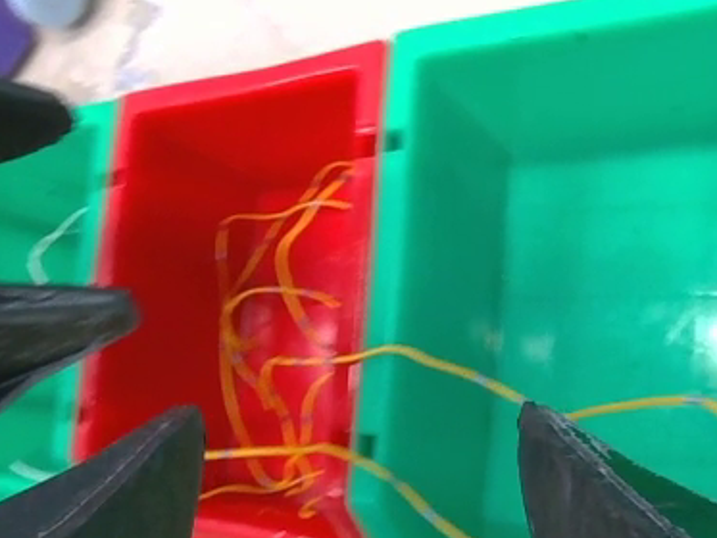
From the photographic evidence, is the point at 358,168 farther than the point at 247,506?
No

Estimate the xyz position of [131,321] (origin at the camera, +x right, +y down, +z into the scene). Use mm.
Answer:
(-53, 13, 178)

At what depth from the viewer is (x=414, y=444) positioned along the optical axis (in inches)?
8.58

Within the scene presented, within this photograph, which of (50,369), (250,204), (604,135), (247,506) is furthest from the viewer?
(250,204)

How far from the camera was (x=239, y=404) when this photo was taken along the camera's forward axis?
0.32m

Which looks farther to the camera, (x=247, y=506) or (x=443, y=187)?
(x=247, y=506)

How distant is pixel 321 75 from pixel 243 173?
0.09m

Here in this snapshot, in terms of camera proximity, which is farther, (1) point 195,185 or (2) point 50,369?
(1) point 195,185

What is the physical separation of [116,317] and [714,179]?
192 mm

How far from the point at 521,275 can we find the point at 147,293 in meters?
0.14

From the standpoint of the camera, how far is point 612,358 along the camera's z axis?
25.2cm

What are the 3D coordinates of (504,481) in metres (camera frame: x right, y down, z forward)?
(0.051, 0.075, 0.260)

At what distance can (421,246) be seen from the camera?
22.4cm

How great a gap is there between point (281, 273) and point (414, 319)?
0.402 feet

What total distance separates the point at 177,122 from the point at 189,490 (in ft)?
0.60

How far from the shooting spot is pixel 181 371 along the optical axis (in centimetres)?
29.8

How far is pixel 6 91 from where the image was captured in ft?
0.63

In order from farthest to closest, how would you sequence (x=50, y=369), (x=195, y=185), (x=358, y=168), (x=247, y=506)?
(x=195, y=185) → (x=247, y=506) → (x=358, y=168) → (x=50, y=369)

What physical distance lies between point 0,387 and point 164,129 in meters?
0.15

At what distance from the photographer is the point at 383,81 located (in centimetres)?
23.2

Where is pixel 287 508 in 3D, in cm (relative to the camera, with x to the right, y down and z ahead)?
(-2.7, 9.1, 28.1)

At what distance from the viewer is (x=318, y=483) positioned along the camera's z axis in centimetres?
21.6

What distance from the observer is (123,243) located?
0.28 m
